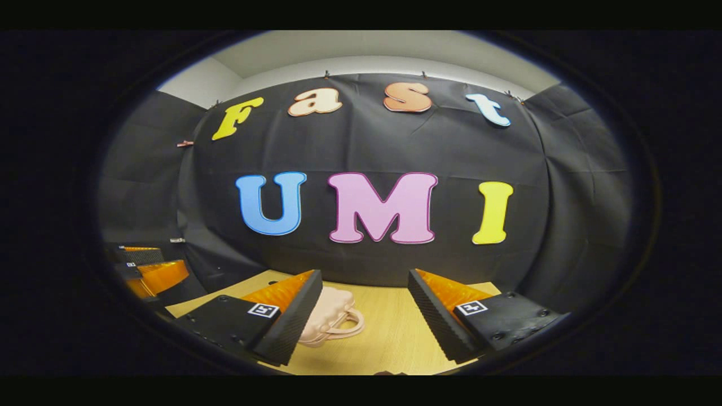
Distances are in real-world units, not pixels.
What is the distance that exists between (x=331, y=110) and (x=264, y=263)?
87.0 centimetres

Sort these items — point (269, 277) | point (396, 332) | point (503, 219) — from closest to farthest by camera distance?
point (396, 332) → point (503, 219) → point (269, 277)

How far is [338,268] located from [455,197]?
55.7 centimetres

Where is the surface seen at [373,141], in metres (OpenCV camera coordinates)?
(0.043, -0.308, 0.565)

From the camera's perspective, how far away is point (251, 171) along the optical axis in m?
0.61

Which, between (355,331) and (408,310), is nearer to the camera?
(355,331)

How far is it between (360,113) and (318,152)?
25.0cm

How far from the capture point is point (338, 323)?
16.39 inches

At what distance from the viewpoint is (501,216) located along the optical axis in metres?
0.53

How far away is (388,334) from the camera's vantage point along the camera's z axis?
1.330 feet

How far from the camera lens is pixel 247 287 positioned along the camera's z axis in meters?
0.61

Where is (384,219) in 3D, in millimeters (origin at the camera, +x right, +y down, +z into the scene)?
(81, 10, 600)

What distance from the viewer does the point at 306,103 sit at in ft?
1.84

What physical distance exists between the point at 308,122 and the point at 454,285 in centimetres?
75.6

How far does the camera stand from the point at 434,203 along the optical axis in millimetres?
568

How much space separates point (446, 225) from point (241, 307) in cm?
64.0

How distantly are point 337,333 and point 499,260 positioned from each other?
0.77 m

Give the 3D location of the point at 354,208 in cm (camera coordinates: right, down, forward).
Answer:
(-2.4, -3.1, 60.9)

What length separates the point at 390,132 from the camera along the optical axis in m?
0.55

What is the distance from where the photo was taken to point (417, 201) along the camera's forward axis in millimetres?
573

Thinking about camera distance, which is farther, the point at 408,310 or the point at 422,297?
the point at 408,310

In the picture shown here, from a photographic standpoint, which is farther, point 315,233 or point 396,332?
point 315,233

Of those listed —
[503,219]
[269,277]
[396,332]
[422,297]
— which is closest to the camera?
[422,297]
